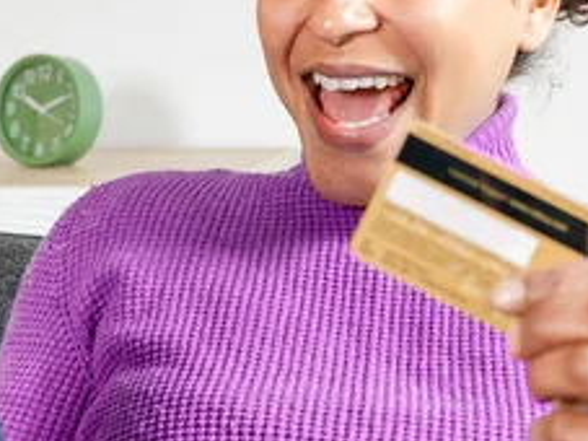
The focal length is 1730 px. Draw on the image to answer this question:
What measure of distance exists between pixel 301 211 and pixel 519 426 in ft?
0.77

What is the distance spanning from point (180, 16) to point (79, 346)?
3.46ft

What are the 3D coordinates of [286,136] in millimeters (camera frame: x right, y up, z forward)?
(-10, 109, 2237)

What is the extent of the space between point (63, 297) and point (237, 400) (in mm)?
187

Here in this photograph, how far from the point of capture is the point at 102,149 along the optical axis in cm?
224

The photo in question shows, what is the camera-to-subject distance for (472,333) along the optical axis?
1.17 meters

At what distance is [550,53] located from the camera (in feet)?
4.77

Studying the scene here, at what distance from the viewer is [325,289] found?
1206 millimetres

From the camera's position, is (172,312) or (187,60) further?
(187,60)

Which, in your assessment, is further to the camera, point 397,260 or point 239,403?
point 239,403

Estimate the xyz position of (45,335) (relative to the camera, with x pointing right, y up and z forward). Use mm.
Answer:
(-179, -83, 1247)

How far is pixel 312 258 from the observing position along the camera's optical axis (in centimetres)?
122

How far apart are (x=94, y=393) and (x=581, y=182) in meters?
1.08

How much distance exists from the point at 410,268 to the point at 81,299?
19.3 inches

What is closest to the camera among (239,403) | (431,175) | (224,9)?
(431,175)

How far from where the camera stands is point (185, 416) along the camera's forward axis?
1147mm

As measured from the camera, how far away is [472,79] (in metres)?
1.20

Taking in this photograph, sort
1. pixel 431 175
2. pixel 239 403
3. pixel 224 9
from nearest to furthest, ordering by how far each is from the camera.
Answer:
pixel 431 175
pixel 239 403
pixel 224 9

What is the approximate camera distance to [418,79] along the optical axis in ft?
3.89

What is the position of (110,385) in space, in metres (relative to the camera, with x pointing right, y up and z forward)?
(-0.13, -0.11, 1.20)

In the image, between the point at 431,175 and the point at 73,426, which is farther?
the point at 73,426

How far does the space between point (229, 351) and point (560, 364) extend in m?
0.42

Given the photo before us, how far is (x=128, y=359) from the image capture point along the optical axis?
1205mm
